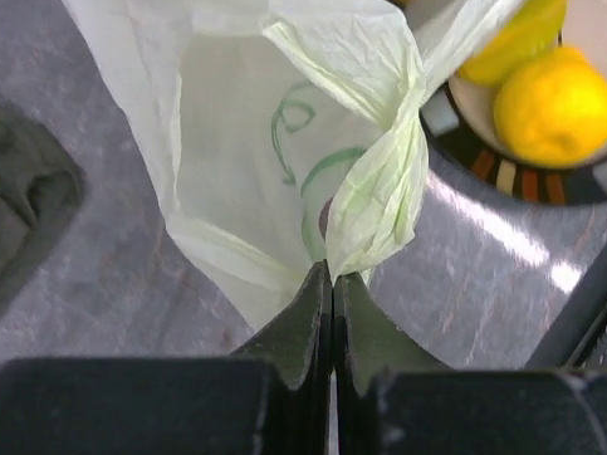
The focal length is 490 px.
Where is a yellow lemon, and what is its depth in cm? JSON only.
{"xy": [554, 111], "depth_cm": 30.2}
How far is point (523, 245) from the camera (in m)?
0.363
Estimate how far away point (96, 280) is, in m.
0.349
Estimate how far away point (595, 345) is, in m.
0.361
